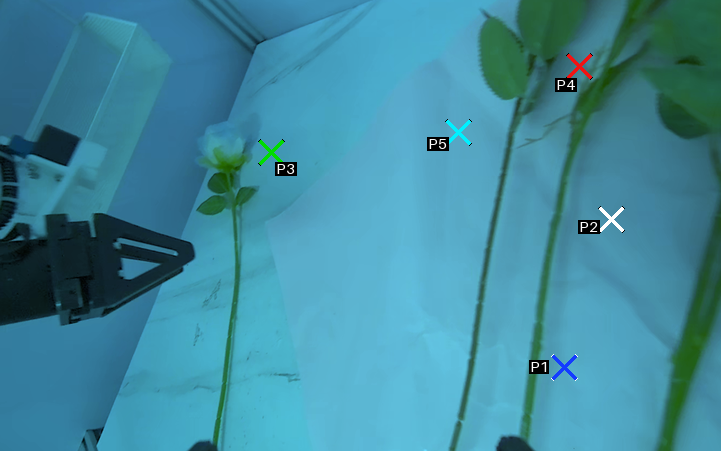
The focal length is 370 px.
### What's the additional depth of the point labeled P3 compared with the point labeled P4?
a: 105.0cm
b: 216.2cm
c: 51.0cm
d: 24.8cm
d

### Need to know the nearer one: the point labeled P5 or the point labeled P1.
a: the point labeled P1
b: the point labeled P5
a

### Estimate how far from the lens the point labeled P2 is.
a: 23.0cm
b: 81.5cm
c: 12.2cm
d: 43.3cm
a

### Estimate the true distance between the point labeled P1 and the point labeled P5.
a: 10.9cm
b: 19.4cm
b

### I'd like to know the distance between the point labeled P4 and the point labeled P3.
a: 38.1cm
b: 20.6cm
a

